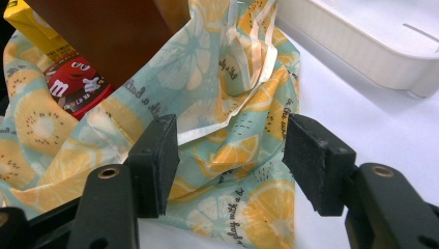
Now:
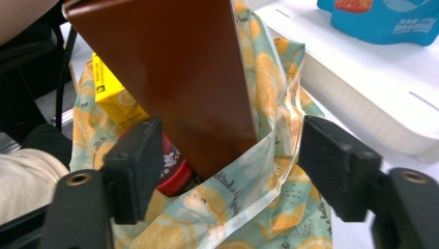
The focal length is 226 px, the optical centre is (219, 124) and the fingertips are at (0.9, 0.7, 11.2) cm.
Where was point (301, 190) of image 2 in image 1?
[253, 120]
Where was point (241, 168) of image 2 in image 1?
[153, 70]
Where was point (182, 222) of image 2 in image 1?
[88, 145]
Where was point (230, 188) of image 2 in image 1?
[140, 98]
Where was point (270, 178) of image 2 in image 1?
[220, 112]
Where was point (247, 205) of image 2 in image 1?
[179, 132]
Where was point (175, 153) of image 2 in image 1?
[100, 77]
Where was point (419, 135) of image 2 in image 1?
[407, 57]
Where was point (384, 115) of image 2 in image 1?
[366, 40]
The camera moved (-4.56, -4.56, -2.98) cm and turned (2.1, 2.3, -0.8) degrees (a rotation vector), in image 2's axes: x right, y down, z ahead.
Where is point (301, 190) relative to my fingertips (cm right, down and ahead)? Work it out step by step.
In image 1: (253, 120)
Lens distortion: small
Corrected for the turn = (253, 120) rotated by (-2.1, -2.3, 0.8) degrees = (244, 129)
Parallax in y = 129 − 190 = -61 px
Pixels from centre = 129 − 124 = 5 px
Depth = (focal length × move down − pixels from centre × move ahead) ÷ parallax = (226 × (-4.56) − 5 × (-2.98)) ÷ (-61) = (-1030.56 − (-14.9)) ÷ (-61) = -1015.66 ÷ (-61) = 16.7 cm
Right of the camera = (x − centre x) × depth ÷ focal length = (301 − 219) × 16.7 ÷ 226 = 6.1 cm
Down from the camera = (y − centre y) × depth ÷ focal length = (190 − 124) × 16.7 ÷ 226 = 4.9 cm
From the fingertips = (right, down, depth) − fingertips = (6.1, 4.9, 16.7) − (0.9, 0.7, 11.2) = (5.2, 4.2, 5.5) cm
Would closing now pinch that exact spot? no
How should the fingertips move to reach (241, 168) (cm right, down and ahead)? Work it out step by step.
In image 1: (153, 70)
Lens distortion: small
Corrected for the turn = (153, 70) rotated by (-2.1, -2.3, 0.8) degrees = (144, 77)
Parallax in x = 144 − 241 = -97 px
Pixels from centre = 144 − 219 = -75 px
Depth = (focal length × move right − pixels from centre × move ahead) ÷ parallax = (226 × (-4.56) − (-75) × (-2.98)) ÷ (-97) = (-1030.56 − 223.5) ÷ (-97) = -1254.06 ÷ (-97) = 12.9 cm
Right of the camera = (x − centre x) × depth ÷ focal length = (241 − 219) × 12.9 ÷ 226 = 1.3 cm
Down from the camera = (y − centre y) × depth ÷ focal length = (168 − 124) × 12.9 ÷ 226 = 2.5 cm
From the fingertips = (right, down, depth) − fingertips = (1.3, 2.5, 12.9) − (0.9, 0.7, 11.2) = (0.4, 1.8, 1.7) cm
Would closing now pinch that exact spot? no
